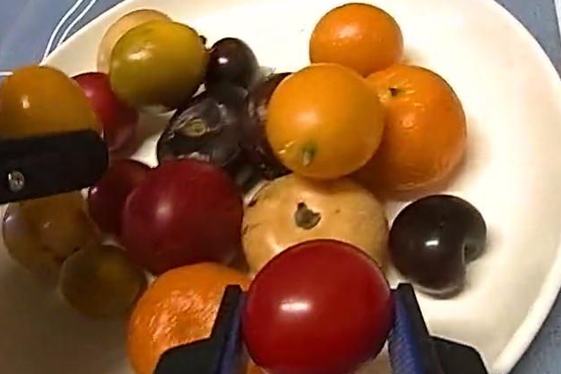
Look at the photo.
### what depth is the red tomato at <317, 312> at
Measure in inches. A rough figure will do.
Approximately 4 inches.

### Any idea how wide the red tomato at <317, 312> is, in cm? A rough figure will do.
Approximately 3 centimetres.

